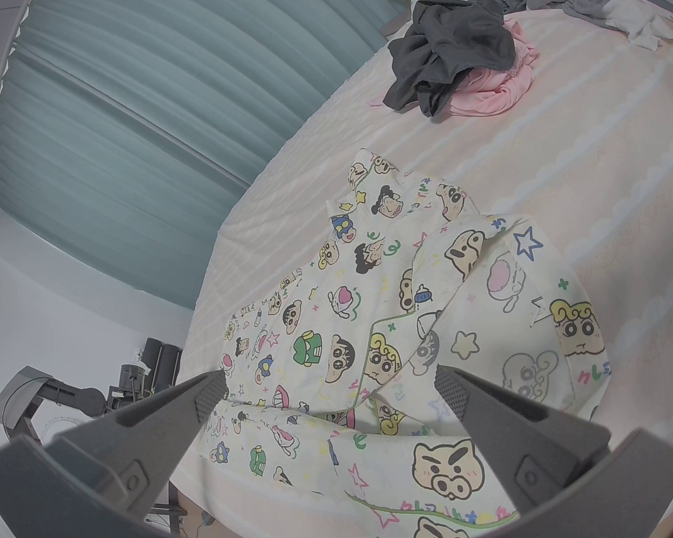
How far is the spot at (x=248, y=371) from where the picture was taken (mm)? Looks like 374 mm.
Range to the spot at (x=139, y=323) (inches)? Around 65 in.
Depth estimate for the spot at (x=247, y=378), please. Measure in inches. 14 in or so.
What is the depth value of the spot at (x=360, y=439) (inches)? It's roughly 6 in from the lens.
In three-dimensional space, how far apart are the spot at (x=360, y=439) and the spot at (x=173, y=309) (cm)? The distance is about 256 cm.
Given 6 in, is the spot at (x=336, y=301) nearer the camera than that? no
